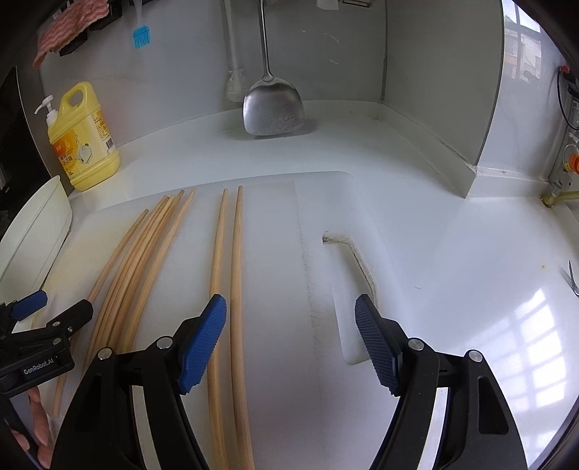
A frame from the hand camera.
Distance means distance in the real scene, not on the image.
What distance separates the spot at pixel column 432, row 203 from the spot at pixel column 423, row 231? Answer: 2.2 inches
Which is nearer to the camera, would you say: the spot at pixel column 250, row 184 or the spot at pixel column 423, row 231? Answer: the spot at pixel column 423, row 231
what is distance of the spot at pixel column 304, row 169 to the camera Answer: 9.9 inches
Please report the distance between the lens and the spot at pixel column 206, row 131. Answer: 14.3 inches
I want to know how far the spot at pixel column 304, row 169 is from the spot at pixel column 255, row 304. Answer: 6.9 inches
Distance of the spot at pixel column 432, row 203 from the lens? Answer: 8.2 inches
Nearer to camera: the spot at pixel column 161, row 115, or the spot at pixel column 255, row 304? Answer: the spot at pixel column 255, row 304
